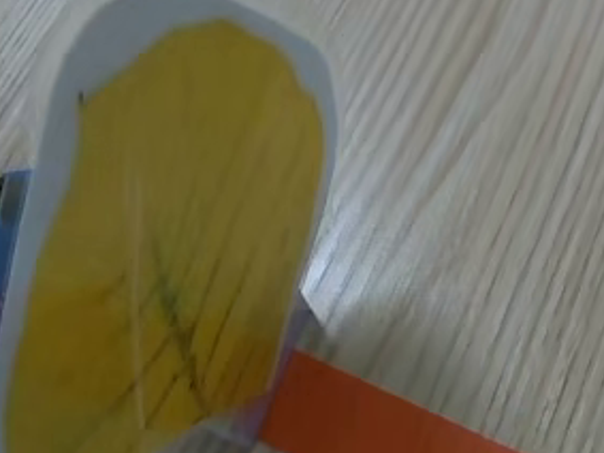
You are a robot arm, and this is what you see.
Camera distance of the surface at (573, 33)? Tell me briefly.
Close to 19.7cm.

The surface at (184, 35) or the surface at (284, 199), which one's closer? Tell me briefly.
The surface at (184, 35) is nearer.

How far away from the viewer does the yellow leaf card @ (165, 255) sit? Tell me briefly.
10.6cm or so.

How far is the yellow leaf card @ (165, 255) located from the surface at (184, 35)? Tell me briefly.
approx 2.9cm

